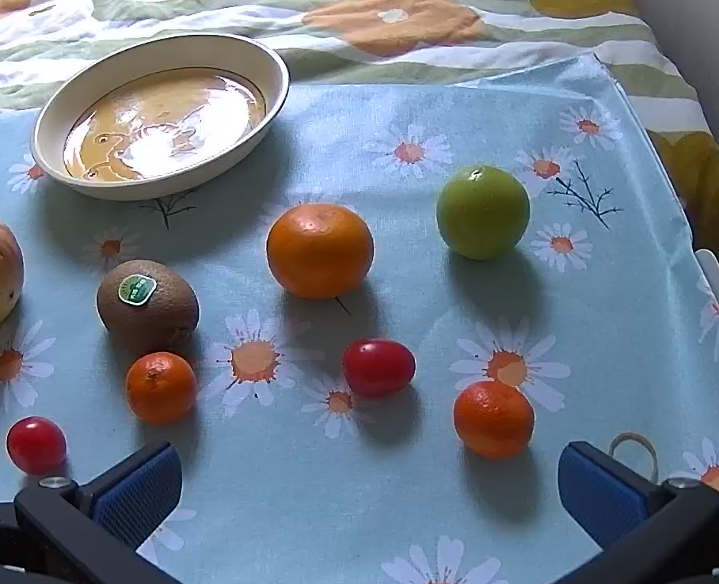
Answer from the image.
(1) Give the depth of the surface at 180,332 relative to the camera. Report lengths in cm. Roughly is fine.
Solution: 30 cm.
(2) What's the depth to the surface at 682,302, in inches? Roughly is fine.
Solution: 13 in.
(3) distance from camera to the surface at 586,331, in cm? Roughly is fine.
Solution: 32 cm.
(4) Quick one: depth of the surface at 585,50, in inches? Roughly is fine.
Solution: 32 in.
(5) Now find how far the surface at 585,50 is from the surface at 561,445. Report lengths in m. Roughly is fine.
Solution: 0.73 m.
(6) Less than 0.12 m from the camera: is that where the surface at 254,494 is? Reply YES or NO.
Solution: NO.
